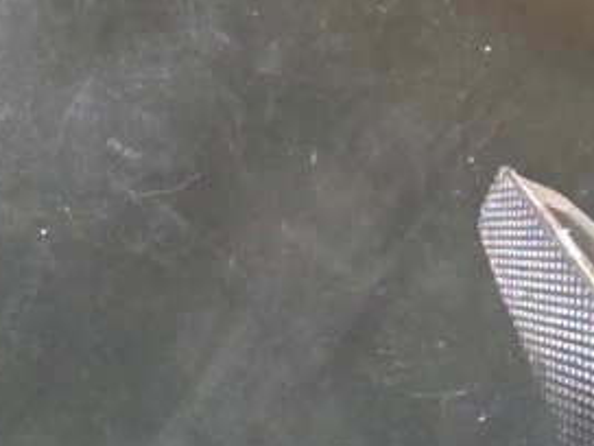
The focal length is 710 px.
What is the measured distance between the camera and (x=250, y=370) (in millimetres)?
268

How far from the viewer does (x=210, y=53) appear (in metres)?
0.27

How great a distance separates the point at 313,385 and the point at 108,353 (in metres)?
0.08

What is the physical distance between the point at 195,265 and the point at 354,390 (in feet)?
0.24

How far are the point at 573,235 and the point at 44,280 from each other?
21.2 cm

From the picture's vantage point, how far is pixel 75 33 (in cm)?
27.4

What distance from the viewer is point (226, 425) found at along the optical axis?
0.878 feet

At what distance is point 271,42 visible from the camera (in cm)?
27.2

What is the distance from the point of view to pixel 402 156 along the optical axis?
0.881 feet

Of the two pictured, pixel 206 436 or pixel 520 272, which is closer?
pixel 520 272

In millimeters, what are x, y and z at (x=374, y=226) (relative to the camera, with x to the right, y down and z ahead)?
(27, 1, 268)

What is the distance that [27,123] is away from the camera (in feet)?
0.90

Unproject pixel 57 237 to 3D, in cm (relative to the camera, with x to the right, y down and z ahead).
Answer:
(-9.5, 0.6, 27.1)

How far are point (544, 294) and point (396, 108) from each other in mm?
164

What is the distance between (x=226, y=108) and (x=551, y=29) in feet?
0.39

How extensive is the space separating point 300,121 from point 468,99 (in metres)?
0.06

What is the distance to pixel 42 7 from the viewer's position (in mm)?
275

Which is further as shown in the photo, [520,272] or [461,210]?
[461,210]

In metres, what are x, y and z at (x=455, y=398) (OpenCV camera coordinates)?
(0.055, 0.063, 0.266)

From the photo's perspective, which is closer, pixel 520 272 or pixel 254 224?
pixel 520 272

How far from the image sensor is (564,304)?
10.9 cm
